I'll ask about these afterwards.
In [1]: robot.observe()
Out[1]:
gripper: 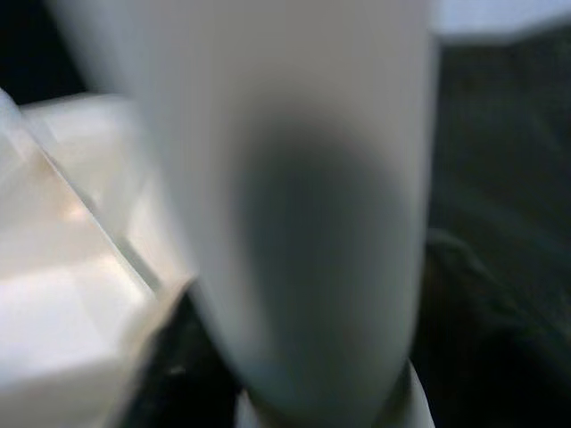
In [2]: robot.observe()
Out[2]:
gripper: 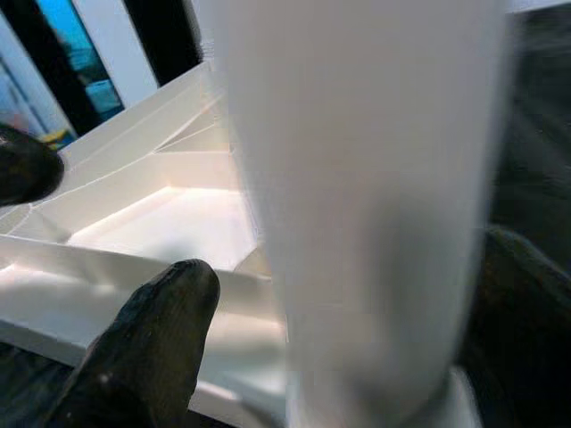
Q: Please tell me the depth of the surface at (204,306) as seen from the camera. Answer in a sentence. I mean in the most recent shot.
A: The surface at (204,306) is at a depth of 0.085 m.
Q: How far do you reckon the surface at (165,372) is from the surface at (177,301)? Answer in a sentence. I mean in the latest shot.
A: The segment joining the surface at (165,372) and the surface at (177,301) has a length of 0.015 m.
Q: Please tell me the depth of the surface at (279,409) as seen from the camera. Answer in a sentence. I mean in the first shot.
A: As far as I can tell, the surface at (279,409) is 0.065 m from the camera.
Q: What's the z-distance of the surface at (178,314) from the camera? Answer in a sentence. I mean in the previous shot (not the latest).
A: The scene depth at the surface at (178,314) is 0.064 m.
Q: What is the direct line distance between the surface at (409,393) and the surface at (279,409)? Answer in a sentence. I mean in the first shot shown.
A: The straight-line distance between the surface at (409,393) and the surface at (279,409) is 0.024 m.
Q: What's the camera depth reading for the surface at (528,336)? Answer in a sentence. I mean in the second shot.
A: As far as I can tell, the surface at (528,336) is 0.062 m from the camera.
